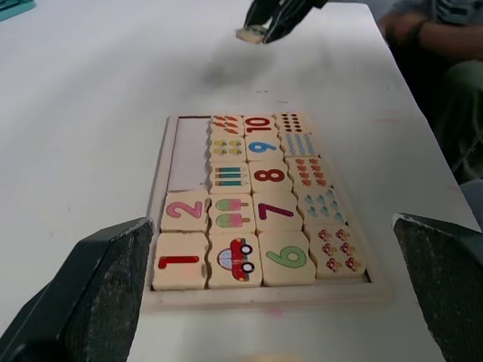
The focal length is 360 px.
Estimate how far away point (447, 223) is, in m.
0.085
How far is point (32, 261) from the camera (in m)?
0.189
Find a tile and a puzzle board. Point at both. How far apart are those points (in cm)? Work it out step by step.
Tile: pixel (179, 255), depth: about 18.9 cm
Puzzle board: pixel (257, 228), depth: about 20.8 cm
Offset across the image: about 4.4 cm
Depth offset = 20.8 - 18.9 = 1.9 cm
Straight-line distance = sqrt(offset across the image^2 + depth offset^2) = sqrt(4.4^2 + 1.9^2) = 4.8 cm
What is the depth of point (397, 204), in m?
0.236
